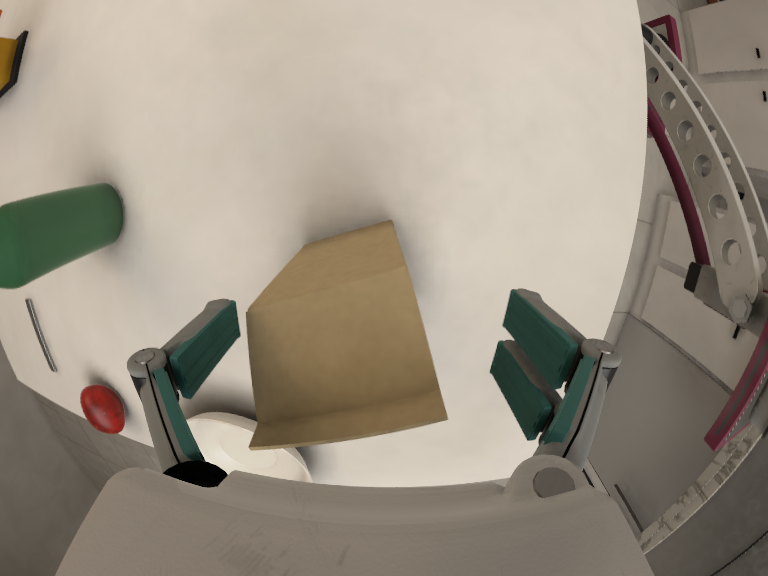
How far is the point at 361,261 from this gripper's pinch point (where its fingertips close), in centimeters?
3.8

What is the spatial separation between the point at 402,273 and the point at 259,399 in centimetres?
8.2

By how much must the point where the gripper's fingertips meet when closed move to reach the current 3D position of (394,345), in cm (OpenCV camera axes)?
(1.0, 0.5, -1.4)

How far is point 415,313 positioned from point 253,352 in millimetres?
73

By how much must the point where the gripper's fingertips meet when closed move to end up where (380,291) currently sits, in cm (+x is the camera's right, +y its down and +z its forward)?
(0.5, -1.6, -0.5)

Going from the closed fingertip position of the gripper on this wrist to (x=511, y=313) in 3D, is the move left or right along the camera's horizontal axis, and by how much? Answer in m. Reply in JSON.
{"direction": "right", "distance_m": 0.061}

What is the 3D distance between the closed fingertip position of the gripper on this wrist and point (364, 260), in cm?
3.8

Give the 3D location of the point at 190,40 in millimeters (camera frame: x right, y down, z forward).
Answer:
(-182, -233, 173)

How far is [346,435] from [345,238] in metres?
0.155

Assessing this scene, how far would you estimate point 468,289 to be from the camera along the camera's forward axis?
27.3 centimetres

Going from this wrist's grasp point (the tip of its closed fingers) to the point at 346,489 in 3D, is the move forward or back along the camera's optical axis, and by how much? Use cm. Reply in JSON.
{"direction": "back", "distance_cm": 9.1}

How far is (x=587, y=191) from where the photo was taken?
0.239 m

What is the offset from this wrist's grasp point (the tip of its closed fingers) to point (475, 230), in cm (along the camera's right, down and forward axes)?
(8.6, -6.8, 12.3)

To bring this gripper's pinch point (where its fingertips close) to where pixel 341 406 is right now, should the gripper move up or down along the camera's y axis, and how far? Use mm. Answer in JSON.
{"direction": "down", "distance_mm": 29}

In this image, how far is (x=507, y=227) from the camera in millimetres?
252

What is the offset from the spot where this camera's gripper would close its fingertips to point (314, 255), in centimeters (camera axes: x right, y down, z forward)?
(-4.0, -3.9, 6.7)

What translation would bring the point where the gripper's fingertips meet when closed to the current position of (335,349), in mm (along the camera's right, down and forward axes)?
(-13, 7, -11)

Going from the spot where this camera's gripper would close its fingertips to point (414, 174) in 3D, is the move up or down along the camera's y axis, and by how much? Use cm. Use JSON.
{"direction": "up", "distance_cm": 11.0}

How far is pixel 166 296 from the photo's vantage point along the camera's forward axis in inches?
10.47

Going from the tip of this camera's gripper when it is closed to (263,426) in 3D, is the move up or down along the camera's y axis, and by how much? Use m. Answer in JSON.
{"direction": "down", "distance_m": 0.040}
